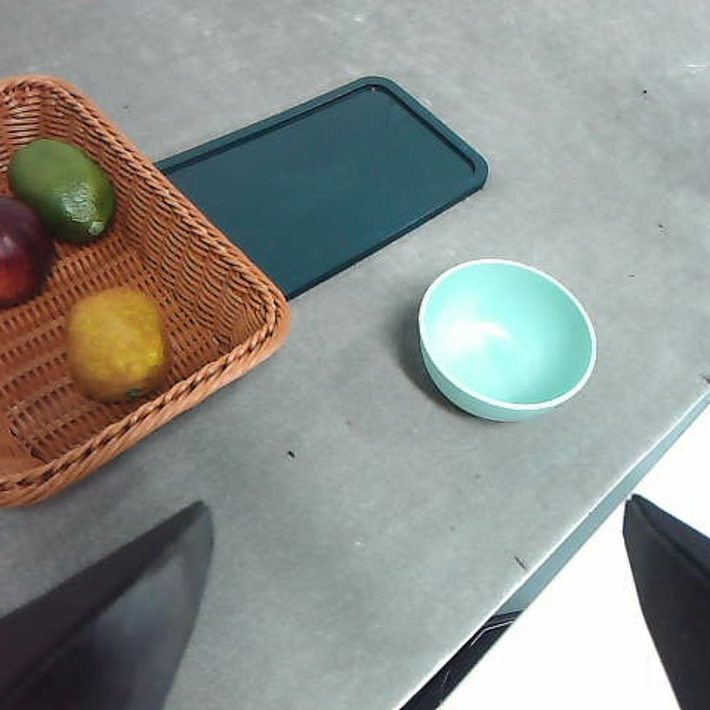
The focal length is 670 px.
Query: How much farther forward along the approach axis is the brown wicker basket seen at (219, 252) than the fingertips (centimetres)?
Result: 31.3
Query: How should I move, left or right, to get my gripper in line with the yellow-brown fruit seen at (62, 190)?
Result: left
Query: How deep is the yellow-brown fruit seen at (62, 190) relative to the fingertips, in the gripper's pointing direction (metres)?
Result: 0.339
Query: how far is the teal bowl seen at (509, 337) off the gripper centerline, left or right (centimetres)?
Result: right: 6.5
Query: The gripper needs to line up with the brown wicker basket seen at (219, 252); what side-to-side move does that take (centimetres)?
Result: left: 12.7
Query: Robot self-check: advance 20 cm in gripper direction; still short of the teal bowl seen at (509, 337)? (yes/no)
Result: yes
